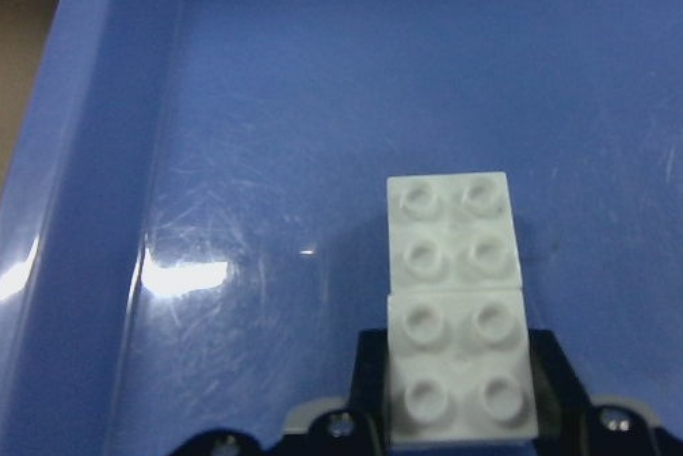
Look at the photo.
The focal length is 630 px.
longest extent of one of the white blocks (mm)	64
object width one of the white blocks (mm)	32
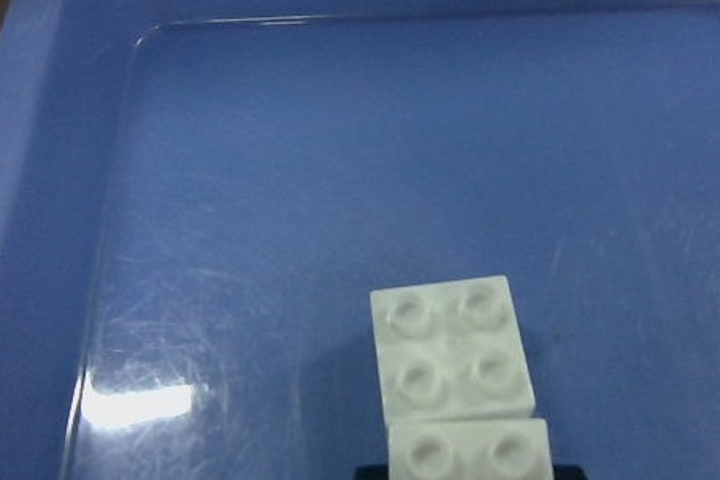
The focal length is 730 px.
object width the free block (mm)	31
